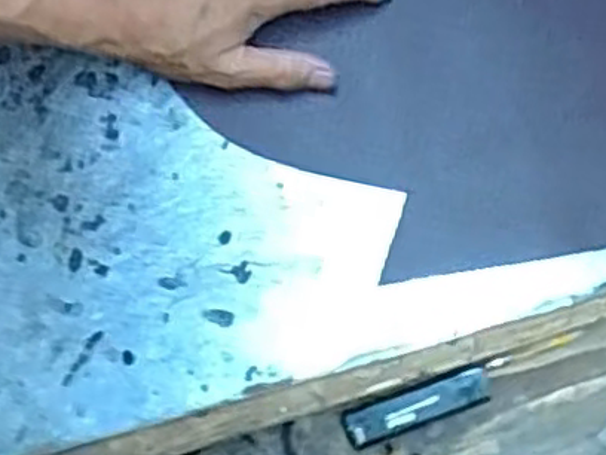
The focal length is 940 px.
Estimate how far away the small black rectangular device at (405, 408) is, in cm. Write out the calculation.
Edges: (345, 436), (489, 383)
Real size ≈ 8.5 cm
Apparent size = √((489 - 345)² + (436 - 383)²) = 153 px
Depth = focal length · real size / apparent size = 940 · 8.5 / 153 = 52.2 cm
